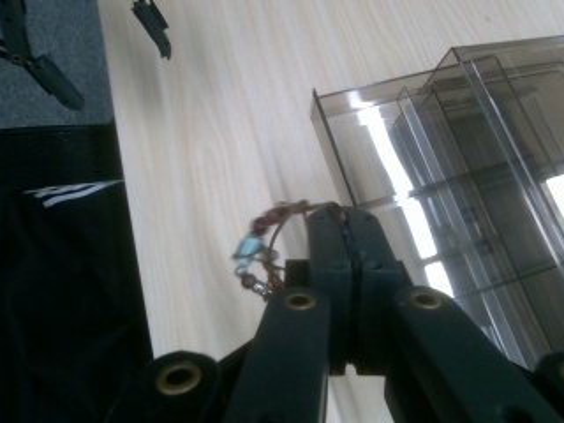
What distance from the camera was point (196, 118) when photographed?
32.3 centimetres

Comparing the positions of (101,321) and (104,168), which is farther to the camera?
(104,168)

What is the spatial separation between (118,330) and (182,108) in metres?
0.20

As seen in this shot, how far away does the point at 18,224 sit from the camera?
338 millimetres

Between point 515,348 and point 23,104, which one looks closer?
point 515,348

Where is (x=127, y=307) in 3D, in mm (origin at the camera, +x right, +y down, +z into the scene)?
(-142, 89, 361)

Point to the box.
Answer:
[501, 203]

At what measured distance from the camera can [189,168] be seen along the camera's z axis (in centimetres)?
30.9

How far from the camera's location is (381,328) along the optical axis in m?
0.08

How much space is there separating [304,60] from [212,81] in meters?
0.09

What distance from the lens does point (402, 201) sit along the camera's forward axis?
32.1 cm

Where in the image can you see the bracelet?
[259, 256]

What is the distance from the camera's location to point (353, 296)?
0.08 meters

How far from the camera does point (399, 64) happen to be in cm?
36.8

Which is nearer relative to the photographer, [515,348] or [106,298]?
[515,348]

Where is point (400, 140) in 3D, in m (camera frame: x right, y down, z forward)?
(0.108, -0.065, 0.342)

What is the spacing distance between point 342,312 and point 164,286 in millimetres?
221

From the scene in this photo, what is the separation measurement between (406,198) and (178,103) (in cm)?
20.8

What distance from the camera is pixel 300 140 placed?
32.9cm
